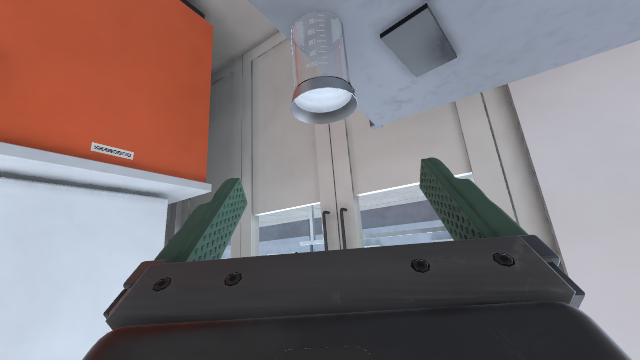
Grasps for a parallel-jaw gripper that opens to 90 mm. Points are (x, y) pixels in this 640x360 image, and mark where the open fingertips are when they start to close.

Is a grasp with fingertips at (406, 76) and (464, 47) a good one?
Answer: No

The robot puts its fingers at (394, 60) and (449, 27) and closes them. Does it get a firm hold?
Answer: Yes

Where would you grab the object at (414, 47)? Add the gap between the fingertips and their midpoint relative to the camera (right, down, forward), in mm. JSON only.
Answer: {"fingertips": [[392, 61], [452, 26]], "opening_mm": 88, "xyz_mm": [143, -192, 370]}

